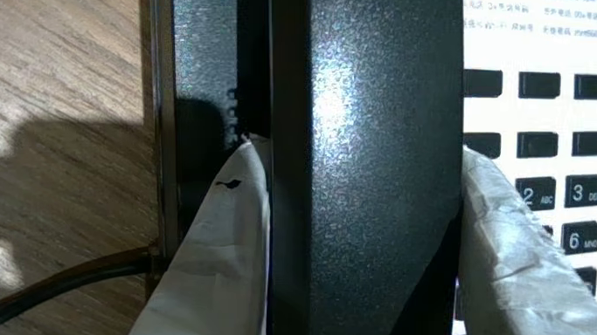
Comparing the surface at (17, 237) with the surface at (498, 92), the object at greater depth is the surface at (17, 237).
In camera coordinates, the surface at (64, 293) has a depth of 168 mm.
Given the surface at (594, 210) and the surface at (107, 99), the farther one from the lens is the surface at (107, 99).
